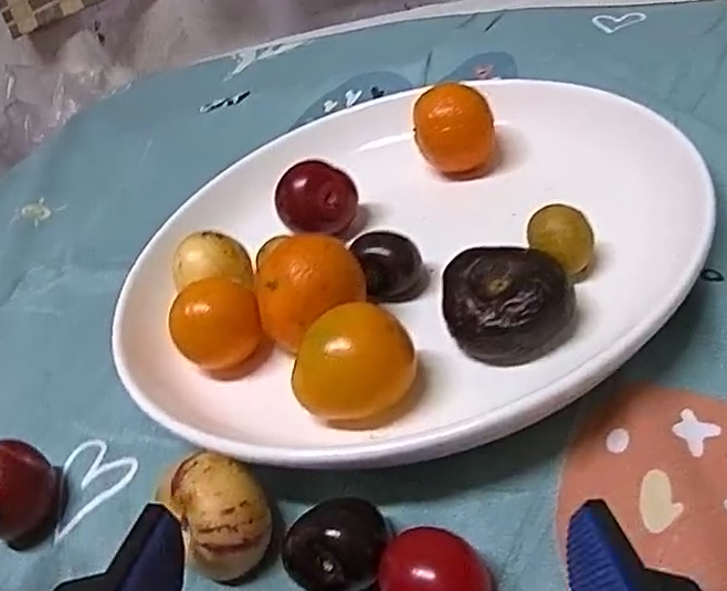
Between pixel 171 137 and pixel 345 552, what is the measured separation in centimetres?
44.1

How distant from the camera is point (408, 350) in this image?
21.7cm

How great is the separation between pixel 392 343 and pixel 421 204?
5.13 inches

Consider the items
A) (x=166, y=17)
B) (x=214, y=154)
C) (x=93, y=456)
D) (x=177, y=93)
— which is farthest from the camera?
(x=166, y=17)

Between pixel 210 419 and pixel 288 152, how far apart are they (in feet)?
0.59

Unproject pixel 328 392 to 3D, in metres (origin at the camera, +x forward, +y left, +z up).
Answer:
(0.215, 0.011, -0.031)

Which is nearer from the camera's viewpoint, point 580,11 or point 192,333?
point 192,333

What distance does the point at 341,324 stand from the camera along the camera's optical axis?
8.60 inches

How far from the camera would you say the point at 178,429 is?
0.21m

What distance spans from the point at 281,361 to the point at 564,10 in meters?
0.41

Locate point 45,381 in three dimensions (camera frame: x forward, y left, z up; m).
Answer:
(0.322, 0.164, -0.043)

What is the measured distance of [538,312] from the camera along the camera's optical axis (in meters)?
0.22

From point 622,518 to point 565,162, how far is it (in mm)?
189

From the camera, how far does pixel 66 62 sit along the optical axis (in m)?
1.32

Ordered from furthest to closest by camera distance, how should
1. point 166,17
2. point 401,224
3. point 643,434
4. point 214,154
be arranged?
point 166,17, point 214,154, point 401,224, point 643,434

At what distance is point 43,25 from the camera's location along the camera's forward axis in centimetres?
123.4

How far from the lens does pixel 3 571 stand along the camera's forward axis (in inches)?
8.99

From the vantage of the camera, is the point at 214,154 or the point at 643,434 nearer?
the point at 643,434

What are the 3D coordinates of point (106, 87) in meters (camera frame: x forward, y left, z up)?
(1.340, 0.550, 0.451)

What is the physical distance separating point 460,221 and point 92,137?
46.2cm

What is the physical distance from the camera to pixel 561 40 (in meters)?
0.46

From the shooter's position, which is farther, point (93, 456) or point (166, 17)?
point (166, 17)

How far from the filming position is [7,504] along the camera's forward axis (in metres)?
0.23
